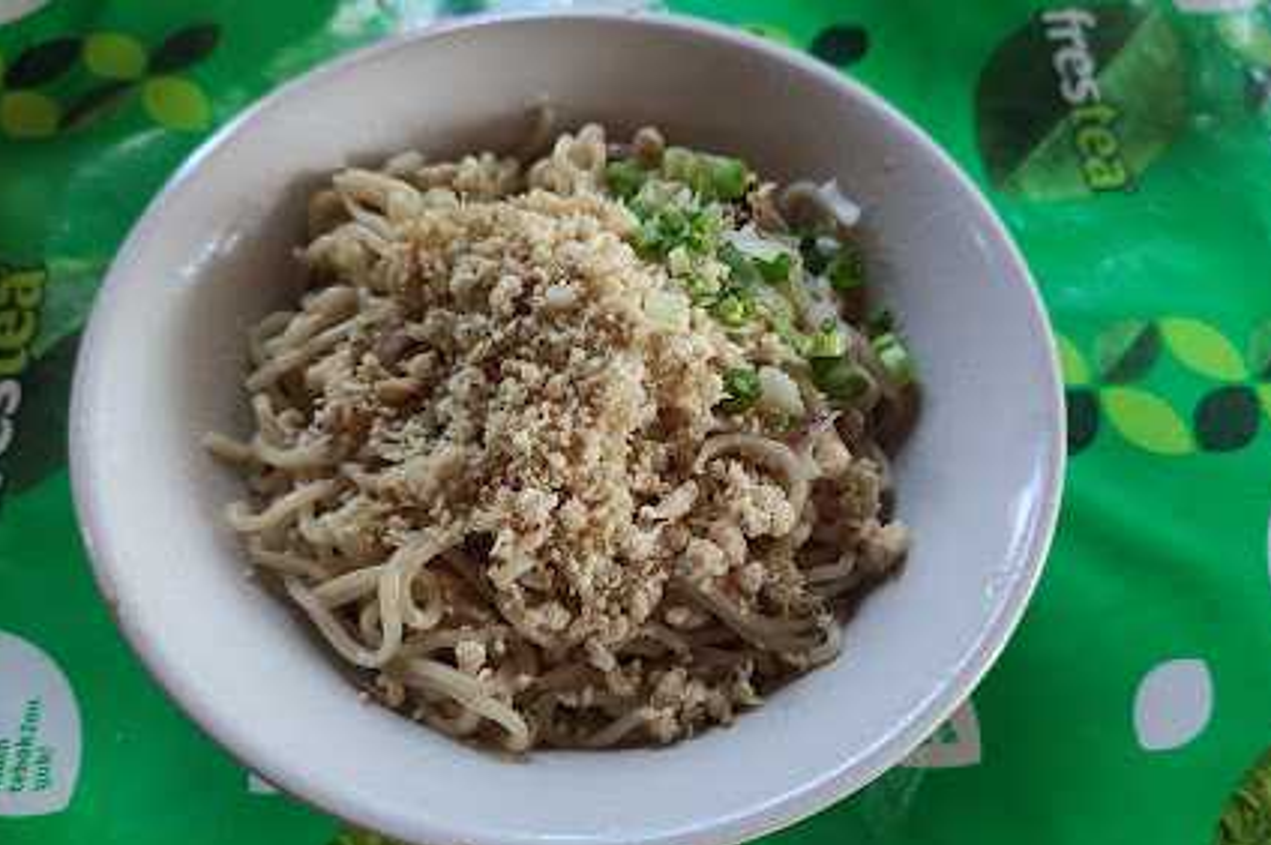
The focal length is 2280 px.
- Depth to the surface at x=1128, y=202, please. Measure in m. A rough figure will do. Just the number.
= 0.51
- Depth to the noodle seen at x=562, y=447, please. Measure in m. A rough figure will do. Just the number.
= 0.40
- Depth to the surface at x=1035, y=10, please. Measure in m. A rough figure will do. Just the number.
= 0.54
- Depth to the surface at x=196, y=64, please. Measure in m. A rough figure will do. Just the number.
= 0.52
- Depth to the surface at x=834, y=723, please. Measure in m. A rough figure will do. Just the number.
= 0.40
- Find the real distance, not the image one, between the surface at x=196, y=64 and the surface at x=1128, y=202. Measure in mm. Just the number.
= 213
